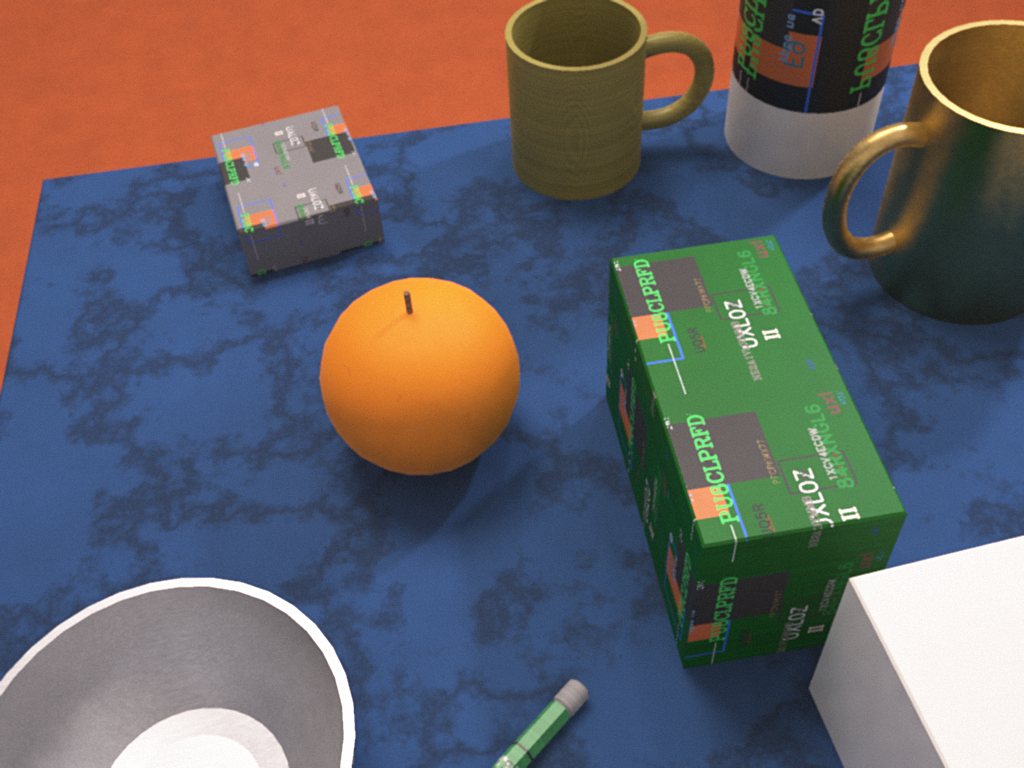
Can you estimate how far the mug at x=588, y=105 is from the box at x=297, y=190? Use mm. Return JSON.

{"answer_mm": 145}

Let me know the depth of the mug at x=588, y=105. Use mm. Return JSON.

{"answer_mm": 511}

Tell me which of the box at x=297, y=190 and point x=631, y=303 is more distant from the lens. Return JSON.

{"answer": "box at x=297, y=190"}

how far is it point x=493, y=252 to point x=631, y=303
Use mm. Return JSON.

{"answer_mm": 154}

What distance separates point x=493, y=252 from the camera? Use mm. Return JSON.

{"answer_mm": 532}

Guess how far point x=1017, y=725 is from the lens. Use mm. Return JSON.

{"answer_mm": 291}

